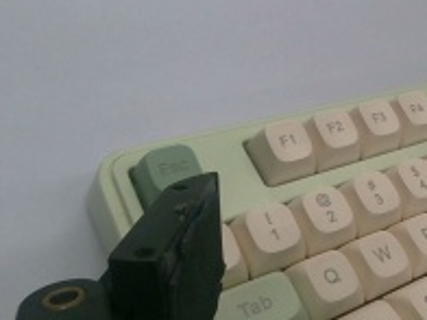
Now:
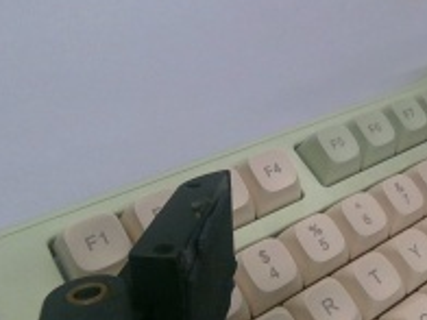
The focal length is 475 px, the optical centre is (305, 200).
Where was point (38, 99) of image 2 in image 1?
[200, 52]
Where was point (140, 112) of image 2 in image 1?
[282, 70]
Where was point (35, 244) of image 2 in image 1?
[234, 143]
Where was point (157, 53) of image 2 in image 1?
[292, 26]
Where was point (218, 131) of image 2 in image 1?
[347, 92]
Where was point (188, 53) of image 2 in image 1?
[317, 28]
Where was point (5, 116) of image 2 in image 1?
[176, 63]
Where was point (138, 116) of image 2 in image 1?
[280, 73]
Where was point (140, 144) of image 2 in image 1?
[284, 95]
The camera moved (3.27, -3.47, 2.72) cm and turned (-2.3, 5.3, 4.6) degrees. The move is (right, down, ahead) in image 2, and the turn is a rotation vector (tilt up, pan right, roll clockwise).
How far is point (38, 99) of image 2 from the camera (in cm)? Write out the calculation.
Match in image 1: (200, 52)
Lens distortion: small
Without the rotation = (200, 52) rotated by (2.3, -5.3, -4.6) degrees = (138, 38)
Parallax in x = 138 - 38 = 100 px
Pixels from centre = 138 - 305 = -167 px
Depth = (focal length × move right - pixels from centre × move ahead) / parallax = (475 × 3.27 - (-167) × 2.72) / 100 = (1553.25 - (-454.24)) / 100 = 2007.49 / 100 = 20.1 cm
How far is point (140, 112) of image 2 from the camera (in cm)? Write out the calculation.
Match in image 1: (282, 70)
Lens distortion: small
Without the rotation = (282, 70) rotated by (2.3, -5.3, -4.6) degrees = (226, 52)
Parallax in x = 226 - 140 = 86 px
Pixels from centre = 226 - 305 = -79 px
Depth = (focal length × move right - pixels from centre × move ahead) / parallax = (475 × 3.27 - (-79) × 2.72) / 86 = (1553.25 - (-214.88)) / 86 = 1768.13 / 86 = 20.6 cm
